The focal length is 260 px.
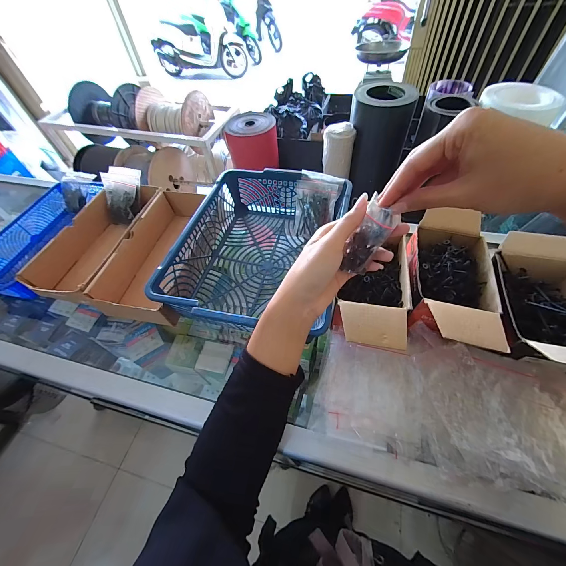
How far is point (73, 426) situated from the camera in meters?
1.40

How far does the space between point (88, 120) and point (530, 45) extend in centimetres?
258.3

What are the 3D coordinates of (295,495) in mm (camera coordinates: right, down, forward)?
(55, 902, 1119)

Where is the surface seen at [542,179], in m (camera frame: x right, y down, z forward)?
(0.145, -0.058, 0.147)

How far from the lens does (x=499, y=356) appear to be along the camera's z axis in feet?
0.91

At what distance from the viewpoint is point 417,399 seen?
0.910ft

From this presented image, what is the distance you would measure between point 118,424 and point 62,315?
3.533 ft

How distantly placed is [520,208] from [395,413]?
0.22 metres

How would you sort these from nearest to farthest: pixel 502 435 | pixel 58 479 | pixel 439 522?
pixel 502 435 → pixel 439 522 → pixel 58 479

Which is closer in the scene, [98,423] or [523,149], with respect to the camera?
[523,149]

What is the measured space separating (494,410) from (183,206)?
582mm

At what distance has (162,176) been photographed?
133.7cm

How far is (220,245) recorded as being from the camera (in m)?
0.47

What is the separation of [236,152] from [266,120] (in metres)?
0.21

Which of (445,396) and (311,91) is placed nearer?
(445,396)

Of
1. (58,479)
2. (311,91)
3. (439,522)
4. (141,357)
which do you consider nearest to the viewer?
(141,357)

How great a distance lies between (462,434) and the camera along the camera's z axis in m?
0.26

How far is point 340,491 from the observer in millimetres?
1125

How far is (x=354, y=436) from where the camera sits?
0.921 ft

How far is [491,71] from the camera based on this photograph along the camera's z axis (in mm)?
1678

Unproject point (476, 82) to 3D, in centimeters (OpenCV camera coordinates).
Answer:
(126.4, -130.8, 172.3)

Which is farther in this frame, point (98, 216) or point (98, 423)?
point (98, 423)

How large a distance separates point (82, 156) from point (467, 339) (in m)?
1.89
